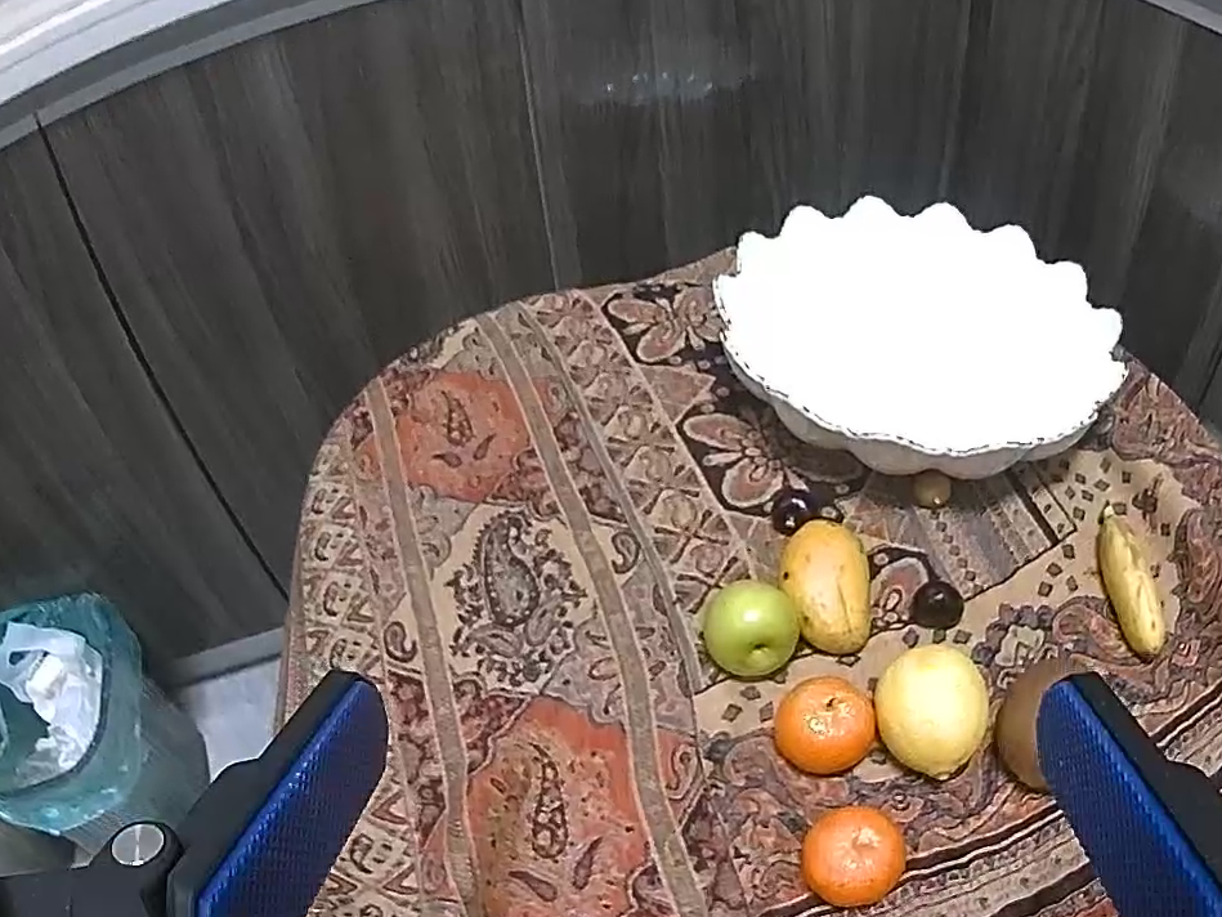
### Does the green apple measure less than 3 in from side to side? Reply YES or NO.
YES

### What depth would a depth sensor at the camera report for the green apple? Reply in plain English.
The distance between the lens and the green apple is 14.9 in.

